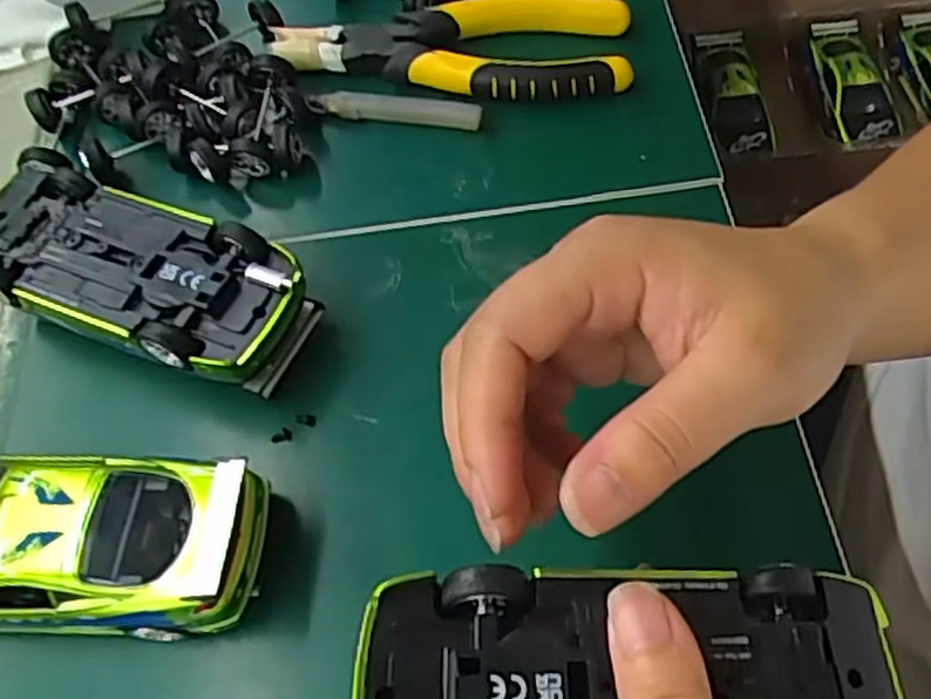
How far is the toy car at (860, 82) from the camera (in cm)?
66.6
